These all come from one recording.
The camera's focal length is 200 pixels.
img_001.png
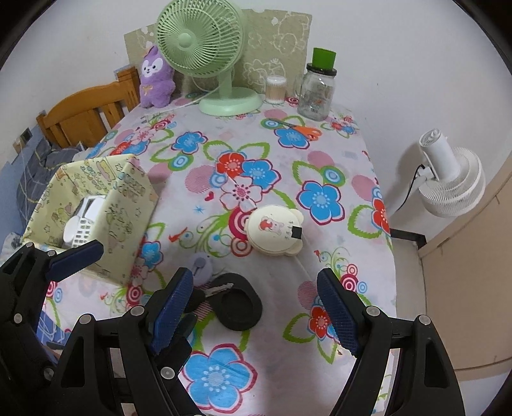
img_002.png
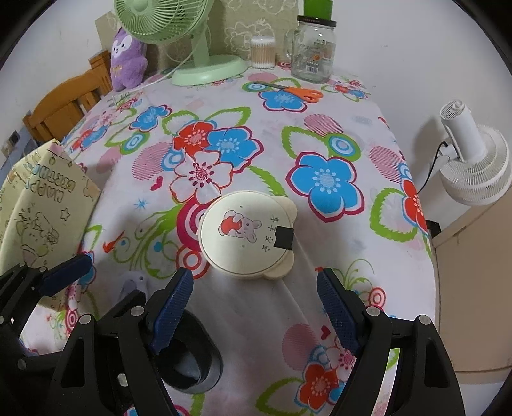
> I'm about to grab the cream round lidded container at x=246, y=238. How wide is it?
7.3 cm, roughly.
